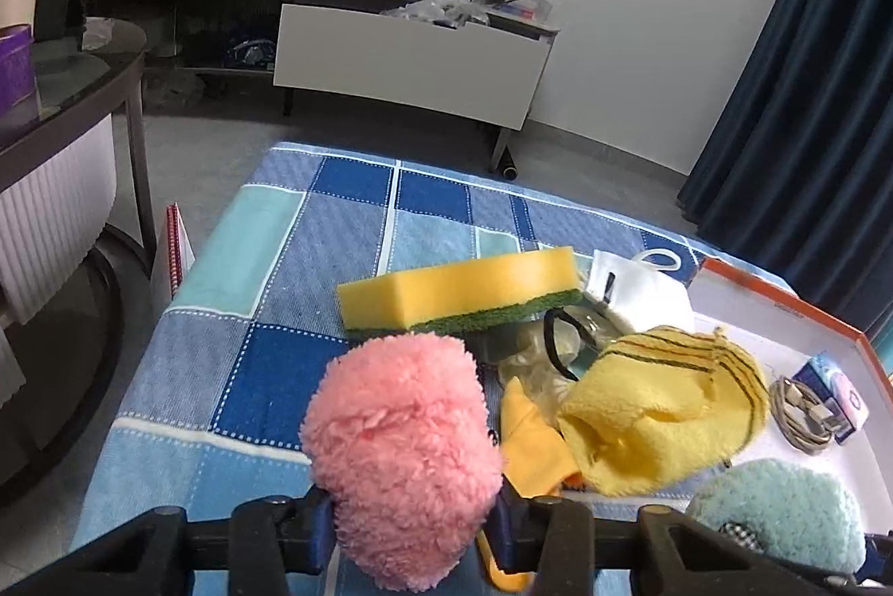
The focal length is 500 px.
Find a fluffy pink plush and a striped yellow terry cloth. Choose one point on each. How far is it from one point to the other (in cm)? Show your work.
Fluffy pink plush: at (393, 433), depth ≈ 11.1 cm
Striped yellow terry cloth: at (669, 403), depth ≈ 18.1 cm
Offset in the image plane ≈ 10.6 cm
Depth offset = 18.1 − 11.1 = 7.0 cm
Distance = √(offset in the image plane² + depth offset²) = √(10.6² + 7.0²) = 12.7 cm
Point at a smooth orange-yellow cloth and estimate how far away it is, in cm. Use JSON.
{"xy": [539, 460], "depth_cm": 19.3}
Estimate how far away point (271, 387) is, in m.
0.23
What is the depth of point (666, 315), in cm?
26.4
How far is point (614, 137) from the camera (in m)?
1.53
